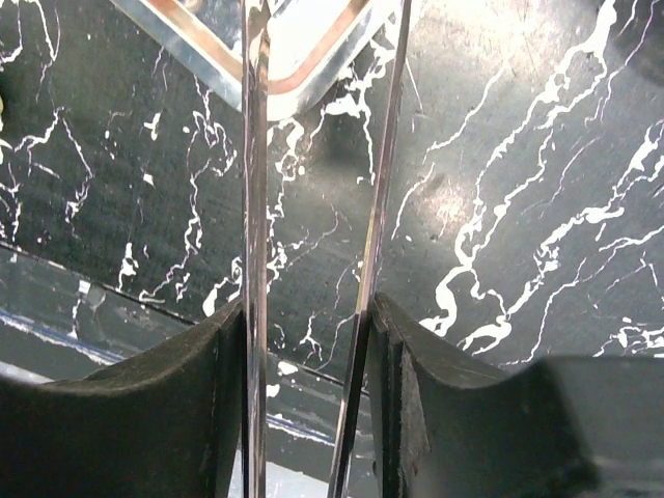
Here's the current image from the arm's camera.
Prompt: In this picture, how far from the camera is pixel (46, 233), in cm?
Response: 28.4 cm

Prompt: Estimate the camera's range to pixel (327, 154). Give it in cm.
Response: 24.0 cm

Prompt: Checking: how far is pixel (624, 48) from my camera right now, in cm?
Response: 20.2 cm

Prompt: Identify whichever of pixel (407, 441) and pixel (351, 327) lies farther from the camera.
Response: Pixel (351, 327)

